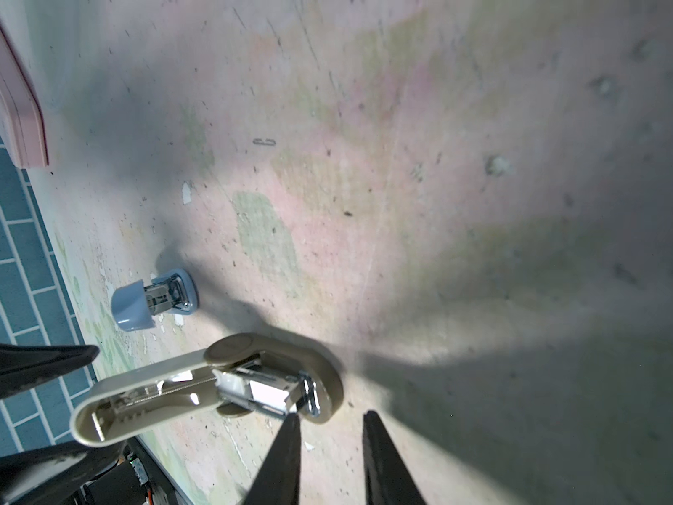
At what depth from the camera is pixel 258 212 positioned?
119 millimetres

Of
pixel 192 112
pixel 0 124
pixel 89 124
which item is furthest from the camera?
pixel 0 124

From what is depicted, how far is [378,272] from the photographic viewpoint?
90 mm

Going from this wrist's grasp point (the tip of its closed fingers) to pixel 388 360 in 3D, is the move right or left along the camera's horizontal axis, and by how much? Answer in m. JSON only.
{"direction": "right", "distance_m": 0.021}

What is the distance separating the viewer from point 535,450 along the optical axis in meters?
0.073

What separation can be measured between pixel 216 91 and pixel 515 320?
13.1 centimetres

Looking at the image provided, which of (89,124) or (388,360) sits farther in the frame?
(89,124)

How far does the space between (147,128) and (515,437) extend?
212 mm

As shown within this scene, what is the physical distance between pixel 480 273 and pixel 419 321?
0.074 feet

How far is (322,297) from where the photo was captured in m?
0.107

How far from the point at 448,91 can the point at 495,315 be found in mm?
51

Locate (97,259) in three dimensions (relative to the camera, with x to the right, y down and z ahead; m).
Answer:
(-0.269, 0.007, 0.311)

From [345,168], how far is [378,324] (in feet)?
0.158

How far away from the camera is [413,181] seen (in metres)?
0.077

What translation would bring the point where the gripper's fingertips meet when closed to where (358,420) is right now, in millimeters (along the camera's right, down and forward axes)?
(12, 8, 18)

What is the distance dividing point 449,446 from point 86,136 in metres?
0.322

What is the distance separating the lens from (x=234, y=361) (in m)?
0.120

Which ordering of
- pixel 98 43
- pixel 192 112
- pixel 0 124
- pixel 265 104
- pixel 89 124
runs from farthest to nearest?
pixel 0 124, pixel 89 124, pixel 98 43, pixel 192 112, pixel 265 104

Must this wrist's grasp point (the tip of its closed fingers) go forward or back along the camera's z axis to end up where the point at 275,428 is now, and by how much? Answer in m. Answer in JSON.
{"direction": "forward", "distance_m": 0.059}

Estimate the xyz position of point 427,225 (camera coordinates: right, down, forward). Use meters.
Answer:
(0.024, -0.006, 0.077)

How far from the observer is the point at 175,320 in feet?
0.675

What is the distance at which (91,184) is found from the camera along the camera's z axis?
259mm

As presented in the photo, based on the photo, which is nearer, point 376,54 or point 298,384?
point 376,54

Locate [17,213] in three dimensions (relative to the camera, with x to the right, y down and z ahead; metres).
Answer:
(-0.589, -0.066, 0.508)

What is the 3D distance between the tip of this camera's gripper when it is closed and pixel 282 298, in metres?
0.050

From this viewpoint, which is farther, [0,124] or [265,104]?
[0,124]

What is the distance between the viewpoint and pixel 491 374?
0.247ft
